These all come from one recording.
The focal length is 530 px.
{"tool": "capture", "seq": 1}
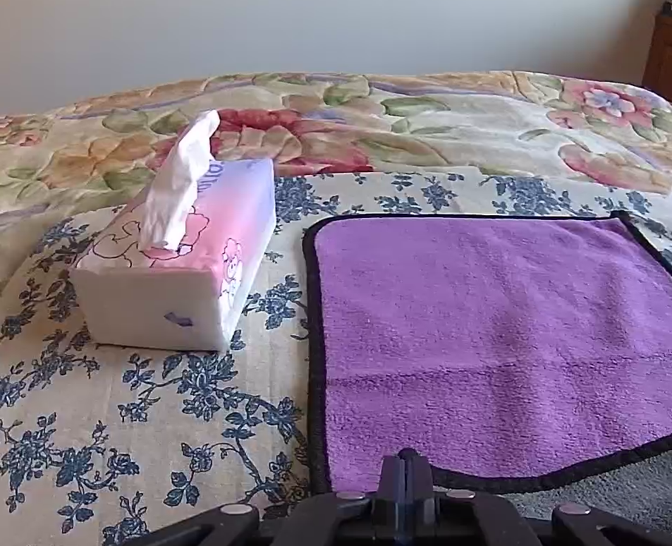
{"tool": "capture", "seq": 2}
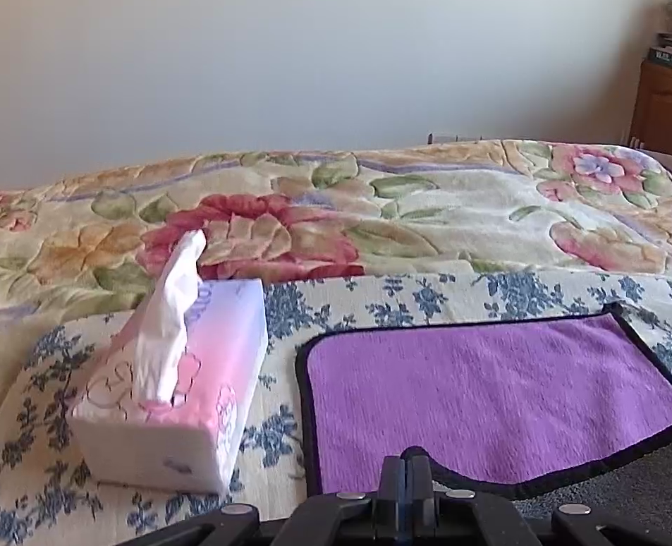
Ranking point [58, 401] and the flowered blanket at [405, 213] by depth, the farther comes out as the flowered blanket at [405, 213].
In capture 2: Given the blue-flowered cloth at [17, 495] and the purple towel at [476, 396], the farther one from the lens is the purple towel.
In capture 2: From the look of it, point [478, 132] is 158.7 centimetres from the camera.
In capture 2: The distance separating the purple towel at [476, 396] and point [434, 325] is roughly 9.1 centimetres.
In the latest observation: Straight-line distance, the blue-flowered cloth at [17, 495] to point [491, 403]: 31.1 centimetres.
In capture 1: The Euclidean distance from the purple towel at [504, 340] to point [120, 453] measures 20.8 centimetres.
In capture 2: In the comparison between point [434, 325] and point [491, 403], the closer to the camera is point [491, 403].
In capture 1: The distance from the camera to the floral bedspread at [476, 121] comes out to 69.5 centimetres.
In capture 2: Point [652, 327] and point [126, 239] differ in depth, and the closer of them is point [652, 327].
